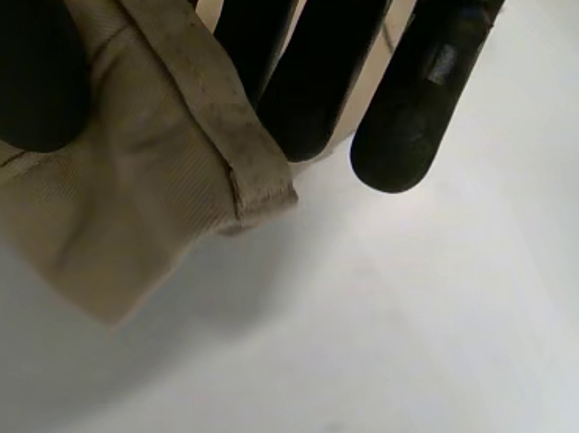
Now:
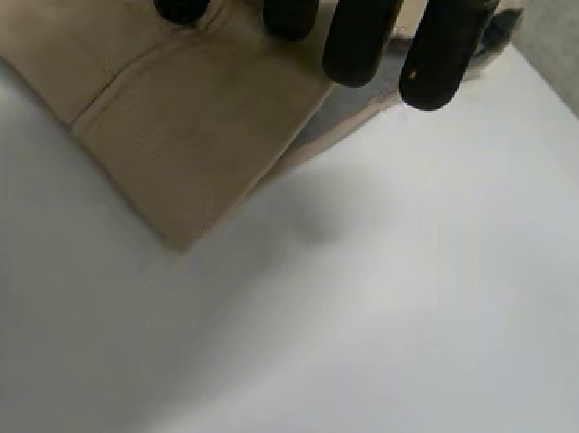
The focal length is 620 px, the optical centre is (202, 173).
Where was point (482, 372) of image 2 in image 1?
[569, 257]
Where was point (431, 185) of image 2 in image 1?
[520, 119]
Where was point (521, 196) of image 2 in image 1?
out of view
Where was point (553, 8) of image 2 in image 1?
out of view
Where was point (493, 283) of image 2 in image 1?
[571, 195]
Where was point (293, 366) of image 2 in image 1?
[452, 246]
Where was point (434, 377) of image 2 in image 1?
[537, 258]
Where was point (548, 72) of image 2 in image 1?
out of view
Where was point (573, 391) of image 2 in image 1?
out of view
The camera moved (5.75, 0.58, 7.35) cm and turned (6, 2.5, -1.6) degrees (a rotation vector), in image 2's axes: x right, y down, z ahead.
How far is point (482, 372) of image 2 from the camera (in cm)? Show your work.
Same point in image 1: (569, 257)
Lens distortion: small
Without the rotation = (569, 257) rotated by (-6, -2.5, 1.6) degrees = (537, 331)
Parallax in x = 537 − 482 = 55 px
Pixels from centre = 537 − 202 = 335 px
Depth = (focal length × move right − pixels from centre × move ahead) ÷ parallax = (620 × 5.75 − 335 × 7.35) ÷ 55 = (3565 − 2462.25) ÷ 55 = 1102.75 ÷ 55 = 20.1 cm
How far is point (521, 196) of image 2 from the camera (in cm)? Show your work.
Same point in image 1: out of view, so can't triangulate
Depth by eye ≈ 31.3 cm
